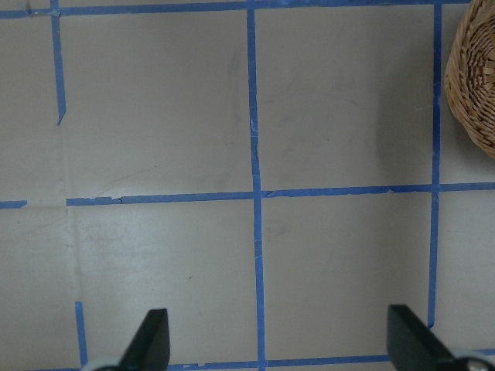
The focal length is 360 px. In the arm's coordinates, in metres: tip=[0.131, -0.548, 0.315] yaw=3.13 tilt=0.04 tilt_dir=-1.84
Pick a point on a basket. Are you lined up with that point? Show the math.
Basket: pixel (465, 104)
Spot straight below the gripper: (257, 216)
Offset right in the picture ≈ 0.229 m
Offset up in the picture ≈ 0.130 m
Picture right, in the arm's axes = (cos(yaw), sin(yaw)) = (cos(3.13), sin(3.13)) = (-1.000, 0.012)
Picture up, in the arm's axes = (-sin(yaw), cos(yaw)) = (-0.012, -1.000)
Move = offset right * picture right + offset up * picture up = 0.229 * (-1.000, 0.012) + 0.130 * (-0.012, -1.000) = (-0.231, -0.127) m
Target = tip + move = (0.131, -0.548) + (-0.231, -0.127) = (-0.100, -0.675) m
Distance to move = sqrt((-0.231)^2 + (-0.127)^2) = 0.264 m
Lined up (within 0.02 m)? 0.264 >= 0.02, so no
